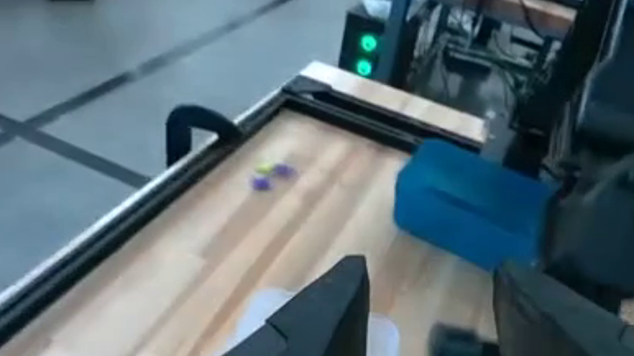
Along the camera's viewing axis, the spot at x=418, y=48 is 2.6 metres out.
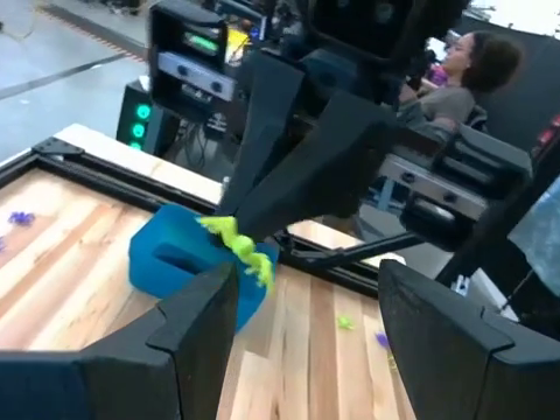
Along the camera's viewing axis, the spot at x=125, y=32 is 4.6 metres out.
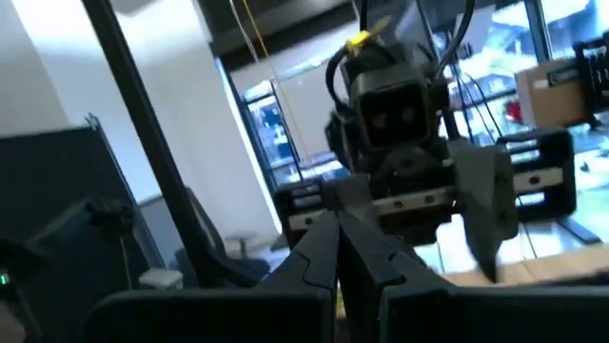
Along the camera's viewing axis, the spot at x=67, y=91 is 2.4 metres out.
